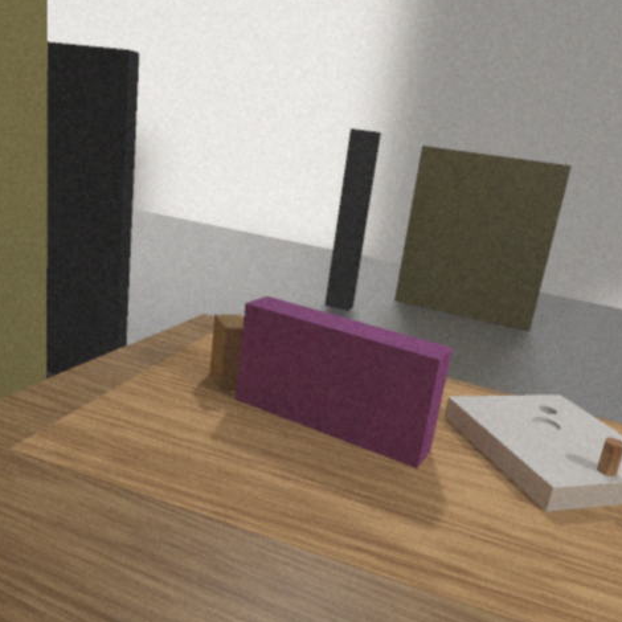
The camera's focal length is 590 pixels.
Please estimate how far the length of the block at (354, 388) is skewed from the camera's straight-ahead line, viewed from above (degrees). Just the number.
64
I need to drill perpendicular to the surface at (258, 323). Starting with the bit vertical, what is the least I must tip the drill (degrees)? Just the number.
90
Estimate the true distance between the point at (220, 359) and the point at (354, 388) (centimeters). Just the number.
14
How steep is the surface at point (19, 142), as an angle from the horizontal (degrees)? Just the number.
90
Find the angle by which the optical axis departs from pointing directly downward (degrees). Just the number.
73
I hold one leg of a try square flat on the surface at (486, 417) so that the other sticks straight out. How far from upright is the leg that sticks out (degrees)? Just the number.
1
